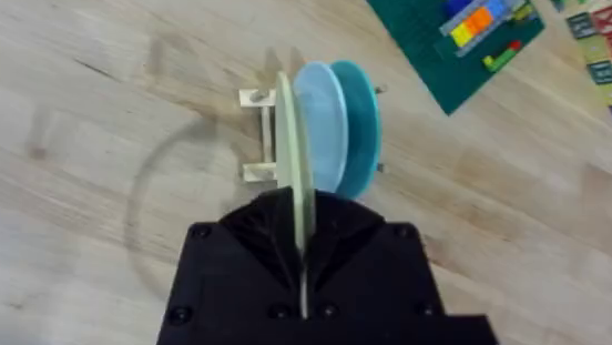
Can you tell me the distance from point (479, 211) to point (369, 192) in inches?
5.27

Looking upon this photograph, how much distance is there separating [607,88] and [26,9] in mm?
601

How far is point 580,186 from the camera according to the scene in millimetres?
489

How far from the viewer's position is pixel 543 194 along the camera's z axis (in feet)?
1.559

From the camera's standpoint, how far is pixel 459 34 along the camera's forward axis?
14.04 inches

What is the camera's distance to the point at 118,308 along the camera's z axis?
0.359 metres

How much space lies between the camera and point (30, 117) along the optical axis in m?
0.332

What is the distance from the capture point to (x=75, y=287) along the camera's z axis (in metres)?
0.349

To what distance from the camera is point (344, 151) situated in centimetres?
28.0

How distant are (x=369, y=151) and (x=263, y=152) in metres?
0.127

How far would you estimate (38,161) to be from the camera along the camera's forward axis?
1.099 ft

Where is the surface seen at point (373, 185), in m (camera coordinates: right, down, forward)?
(0.068, 0.014, 0.417)

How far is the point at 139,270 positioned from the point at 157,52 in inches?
7.65

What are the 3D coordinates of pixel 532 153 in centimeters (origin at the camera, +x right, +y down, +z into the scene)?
(25.9, -2.2, 46.8)

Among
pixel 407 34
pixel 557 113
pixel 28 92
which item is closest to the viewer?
pixel 28 92

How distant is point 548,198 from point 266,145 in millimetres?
339

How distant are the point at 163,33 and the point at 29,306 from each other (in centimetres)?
26.1

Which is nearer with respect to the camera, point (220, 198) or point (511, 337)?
point (220, 198)

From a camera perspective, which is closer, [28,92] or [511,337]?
[28,92]

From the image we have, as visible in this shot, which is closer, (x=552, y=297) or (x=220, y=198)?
(x=220, y=198)

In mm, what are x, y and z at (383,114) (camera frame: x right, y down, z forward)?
(78, -59, 415)

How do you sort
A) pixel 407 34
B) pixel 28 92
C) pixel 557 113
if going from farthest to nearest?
pixel 557 113 → pixel 407 34 → pixel 28 92

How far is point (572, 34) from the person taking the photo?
1.555ft
